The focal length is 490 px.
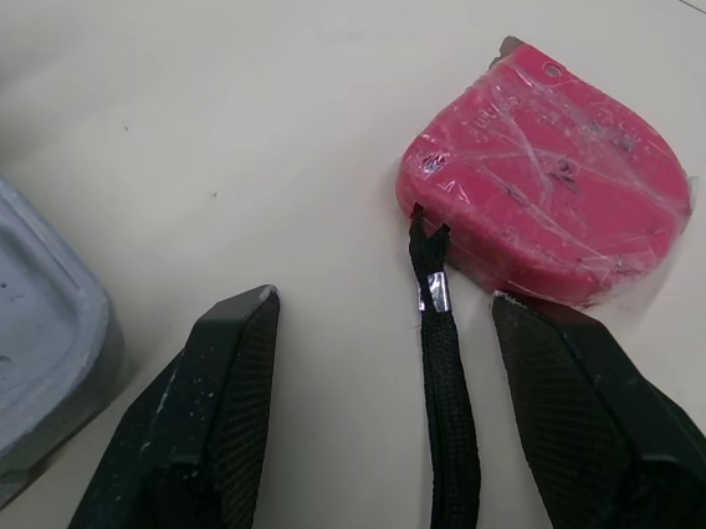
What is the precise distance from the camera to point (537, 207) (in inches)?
3.99

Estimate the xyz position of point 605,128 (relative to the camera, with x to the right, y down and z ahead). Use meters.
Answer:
(0.060, -0.033, 0.115)

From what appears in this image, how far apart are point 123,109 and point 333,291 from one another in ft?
0.24

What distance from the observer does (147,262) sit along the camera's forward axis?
0.10 metres

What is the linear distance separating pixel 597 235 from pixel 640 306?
0.03m

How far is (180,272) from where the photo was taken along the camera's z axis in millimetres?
102

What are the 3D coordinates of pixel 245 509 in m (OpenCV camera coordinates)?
(-0.017, 0.038, 0.075)

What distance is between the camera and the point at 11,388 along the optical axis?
0.08 meters

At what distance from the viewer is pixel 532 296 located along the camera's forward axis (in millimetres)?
100

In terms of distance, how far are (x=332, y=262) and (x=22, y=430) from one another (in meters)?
0.06

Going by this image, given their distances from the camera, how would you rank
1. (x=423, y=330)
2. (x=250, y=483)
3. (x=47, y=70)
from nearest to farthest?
(x=250, y=483) → (x=423, y=330) → (x=47, y=70)

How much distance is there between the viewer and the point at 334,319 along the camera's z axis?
0.330ft

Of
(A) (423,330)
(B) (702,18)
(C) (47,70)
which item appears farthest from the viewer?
(B) (702,18)

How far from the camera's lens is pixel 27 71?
12.5cm

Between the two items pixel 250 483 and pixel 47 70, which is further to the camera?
pixel 47 70

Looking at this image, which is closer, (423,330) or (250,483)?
(250,483)

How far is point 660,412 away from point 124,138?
12.2 cm

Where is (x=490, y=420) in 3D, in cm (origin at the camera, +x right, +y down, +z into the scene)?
(2.6, 3.0, 9.3)

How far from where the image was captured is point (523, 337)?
3.77 inches

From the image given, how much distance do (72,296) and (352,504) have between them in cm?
5.8

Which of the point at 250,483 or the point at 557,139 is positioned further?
the point at 557,139

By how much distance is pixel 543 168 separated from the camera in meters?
0.11
